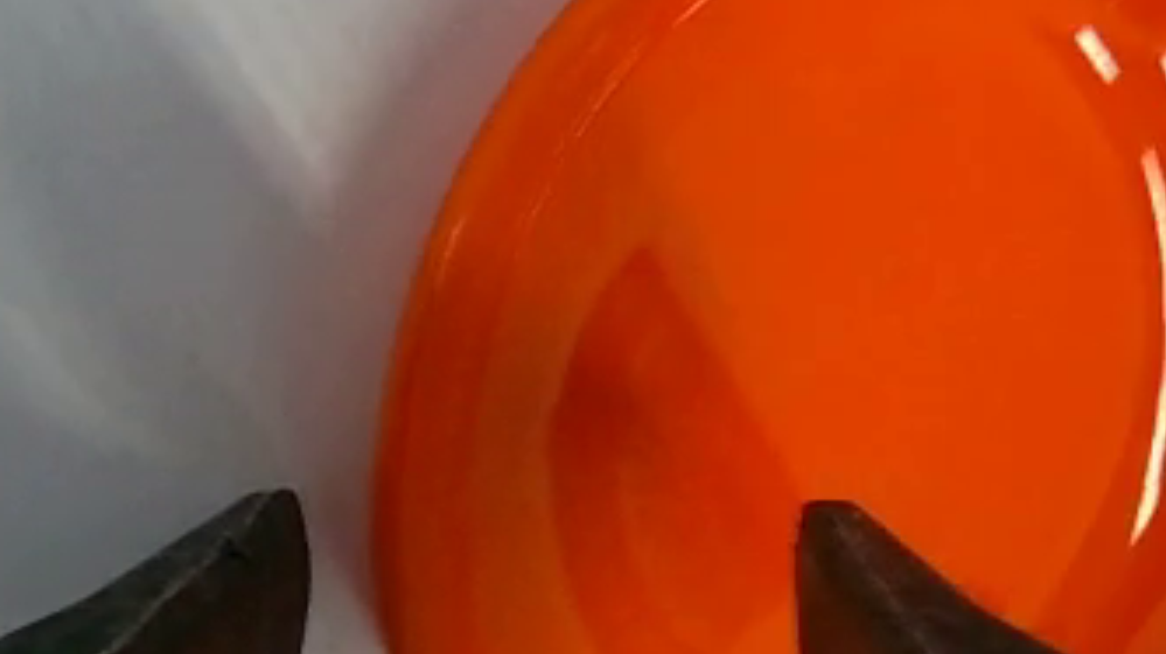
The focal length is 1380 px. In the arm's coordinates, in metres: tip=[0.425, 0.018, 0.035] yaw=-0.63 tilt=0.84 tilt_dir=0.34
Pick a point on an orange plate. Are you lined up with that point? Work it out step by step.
Orange plate: pixel (894, 194)
Where the gripper would land, going straight down: (497, 501)
Error right in the picture ~ 0.057 m
Error up in the picture ~ 0.033 m
Picture right, in the arm's axes = (cos(yaw), sin(yaw)) = (cos(-0.63), sin(-0.63)) = (0.808, -0.589)
Picture up, in the arm's axes = (-sin(yaw), cos(yaw)) = (0.589, 0.808)
Move = error right * picture right + error up * picture up = 0.057 * (0.808, -0.589) + 0.033 * (0.589, 0.808) = (0.065, -0.007) m
Target = tip + move = (0.425, 0.018) + (0.065, -0.007) = (0.490, 0.011) m
Distance to move = sqrt(0.065**2 + (-0.007)**2) = 0.065 m
Lined up (within 0.02 m)? 0.065 >= 0.02, so no
